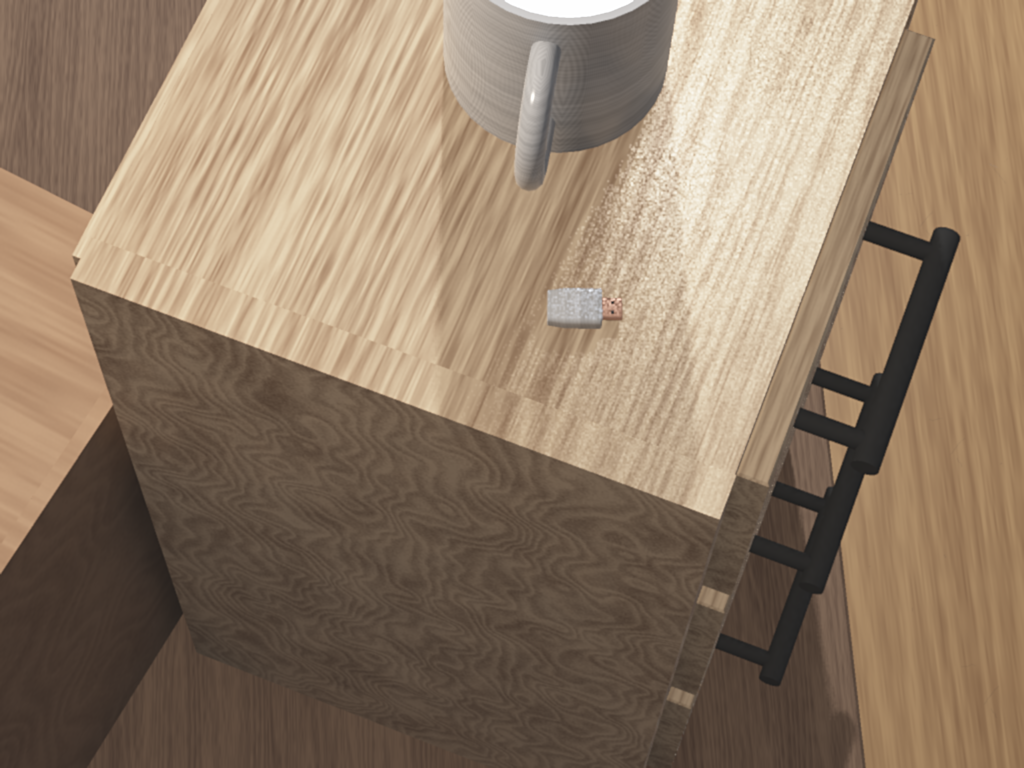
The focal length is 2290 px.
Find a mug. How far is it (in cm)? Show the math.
Location: (557, 63)
Edge pixels: (455, 95), (658, 95)
Size in pixels = 658 - 455 = 203 px
Physical size ≈ 7.2 cm
Distance from the camera = focal length · physical size / size in pixels = 2290 · 7.2 / 203 = 81.2 cm
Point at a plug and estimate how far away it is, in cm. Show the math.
Location: (581, 308)
Edge pixels: (547, 308), (621, 308)
Size in pixels = 621 - 547 = 74 px
Physical size ≈ 2.5 cm
Distance from the camera = focal length · physical size / size in pixels = 2290 · 2.5 / 74 = 77.4 cm
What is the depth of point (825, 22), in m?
0.836
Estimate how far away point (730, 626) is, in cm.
119.2
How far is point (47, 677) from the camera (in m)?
1.026
